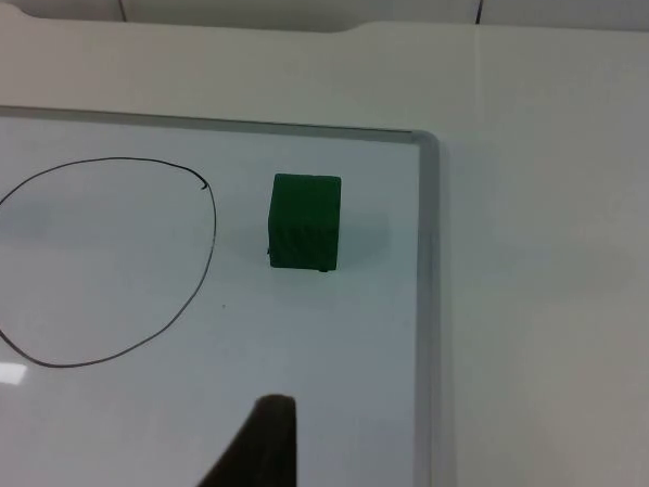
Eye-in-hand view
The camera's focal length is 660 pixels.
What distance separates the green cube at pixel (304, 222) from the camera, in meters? 0.448 m.
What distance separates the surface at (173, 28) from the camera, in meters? 0.726 m.
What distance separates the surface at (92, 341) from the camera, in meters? 0.443 m.
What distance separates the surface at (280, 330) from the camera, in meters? 0.448 m.
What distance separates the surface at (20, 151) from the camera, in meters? 0.580 m.
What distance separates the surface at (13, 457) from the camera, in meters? 0.387 m.
